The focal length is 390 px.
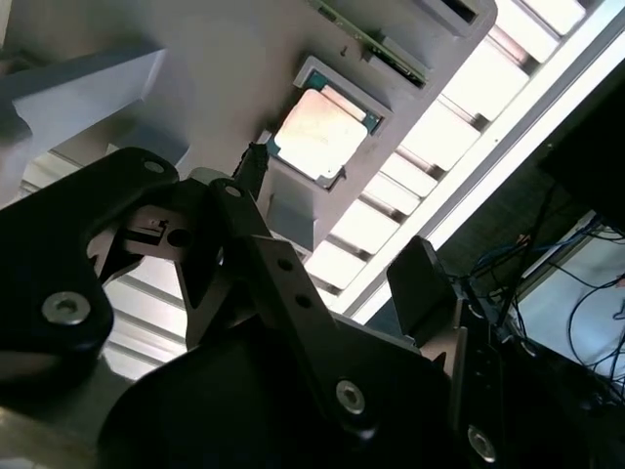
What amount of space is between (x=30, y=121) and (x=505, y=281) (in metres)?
1.36

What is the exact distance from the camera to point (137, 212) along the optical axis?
9.6 cm

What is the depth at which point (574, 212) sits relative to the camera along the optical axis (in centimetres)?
118.9

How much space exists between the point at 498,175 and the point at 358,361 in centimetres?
22.3

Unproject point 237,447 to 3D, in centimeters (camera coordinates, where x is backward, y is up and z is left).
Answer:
(-5.8, -3.2, 1.1)

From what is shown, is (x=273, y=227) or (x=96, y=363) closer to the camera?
(x=96, y=363)

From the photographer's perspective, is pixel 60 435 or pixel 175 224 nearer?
pixel 60 435

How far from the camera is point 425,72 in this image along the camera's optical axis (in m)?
0.19

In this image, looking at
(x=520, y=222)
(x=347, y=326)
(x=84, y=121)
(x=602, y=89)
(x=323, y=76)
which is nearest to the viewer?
(x=347, y=326)

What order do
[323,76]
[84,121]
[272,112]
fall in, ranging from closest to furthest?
[84,121] < [323,76] < [272,112]

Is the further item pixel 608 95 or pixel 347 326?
pixel 608 95

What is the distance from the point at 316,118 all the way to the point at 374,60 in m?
0.04

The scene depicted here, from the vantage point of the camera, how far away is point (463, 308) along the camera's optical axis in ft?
0.39

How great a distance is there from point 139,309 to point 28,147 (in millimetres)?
237

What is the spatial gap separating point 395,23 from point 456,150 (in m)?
0.09

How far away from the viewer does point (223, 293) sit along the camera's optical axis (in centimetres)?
9.7

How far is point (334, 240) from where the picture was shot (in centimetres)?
28.7

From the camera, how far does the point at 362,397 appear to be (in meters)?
0.07

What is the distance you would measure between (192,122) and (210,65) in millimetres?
35

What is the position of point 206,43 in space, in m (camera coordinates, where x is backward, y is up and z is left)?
(-0.209, 0.102, 0.057)

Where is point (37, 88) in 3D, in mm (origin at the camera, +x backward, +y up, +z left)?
(-119, 45, 85)

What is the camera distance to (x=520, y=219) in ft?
4.03

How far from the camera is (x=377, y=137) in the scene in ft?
0.73
